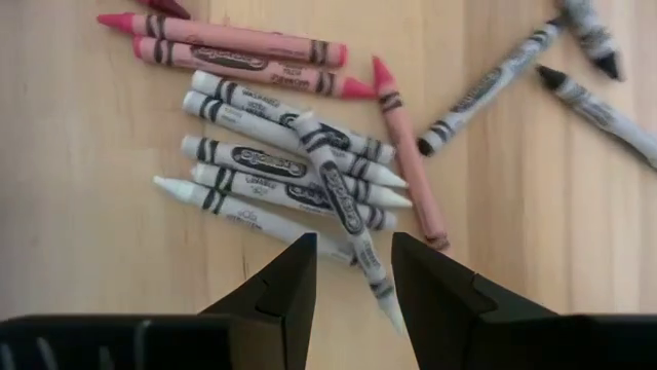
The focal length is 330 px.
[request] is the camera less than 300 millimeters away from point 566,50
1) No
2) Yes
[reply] 2
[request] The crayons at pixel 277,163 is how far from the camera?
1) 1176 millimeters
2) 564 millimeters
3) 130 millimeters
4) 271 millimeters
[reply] 3
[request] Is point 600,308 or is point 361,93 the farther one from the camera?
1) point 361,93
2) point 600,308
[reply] 2
